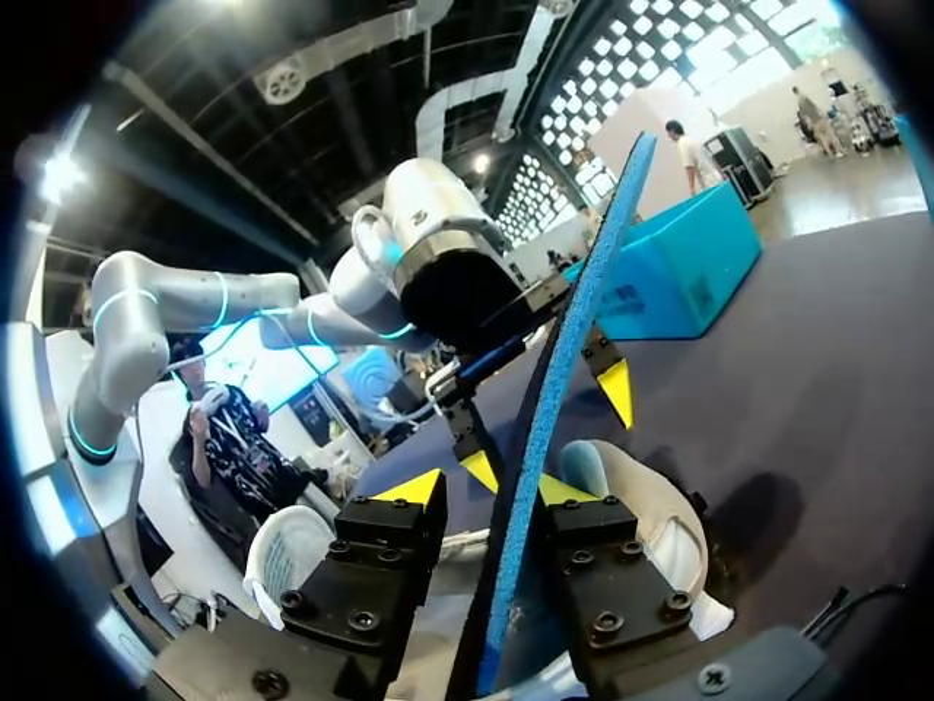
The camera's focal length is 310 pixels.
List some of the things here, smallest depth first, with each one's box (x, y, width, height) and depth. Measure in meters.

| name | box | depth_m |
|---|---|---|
| blue plastic bin | [597, 183, 165, 157] | 0.309 |
| display screen | [201, 318, 138, 94] | 1.479 |

